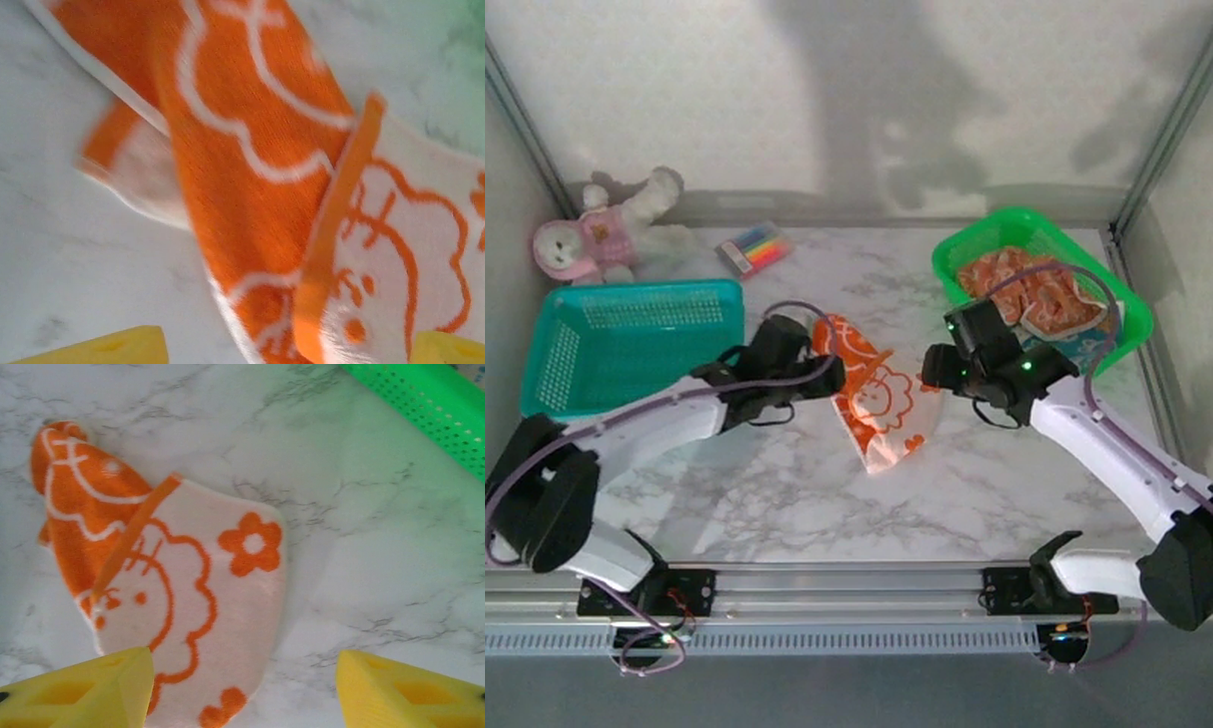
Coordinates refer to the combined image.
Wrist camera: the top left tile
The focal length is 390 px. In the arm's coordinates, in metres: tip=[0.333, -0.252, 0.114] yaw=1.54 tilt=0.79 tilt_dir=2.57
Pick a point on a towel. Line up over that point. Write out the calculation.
Towel: pixel (257, 138)
Going straight down, the gripper lands at: (192, 315)
Gap right in the image ≈ 0.019 m
Gap up in the image ≈ 0.082 m
Image right, in the arm's axes = (cos(yaw), sin(yaw)) = (cos(1.54), sin(1.54)) = (0.031, 1.000)
Image up, in the arm's axes = (-sin(yaw), cos(yaw)) = (-1.000, 0.031)
Move = gap right · image right + gap up · image up = 0.019 · (0.031, 1.000) + 0.082 · (-1.000, 0.031) = (-0.081, 0.022) m
New position = tip + move = (0.333, -0.252) + (-0.081, 0.022) = (0.252, -0.230) m
Distance to move = √((-0.081)² + 0.022²) = 0.084 m
Already lined up (within 0.02 m)? 0.084 ≥ 0.02, so no
